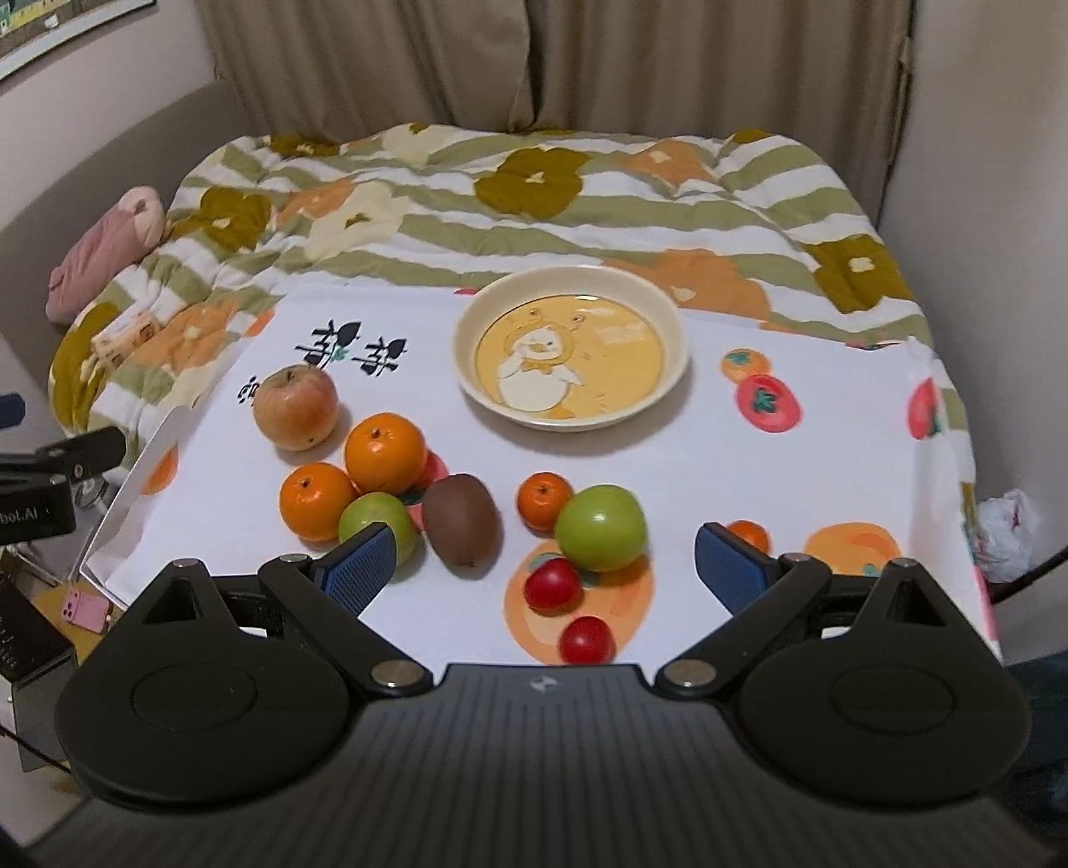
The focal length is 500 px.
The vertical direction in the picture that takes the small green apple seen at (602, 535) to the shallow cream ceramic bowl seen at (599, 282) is up.
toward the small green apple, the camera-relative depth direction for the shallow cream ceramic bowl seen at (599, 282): closer
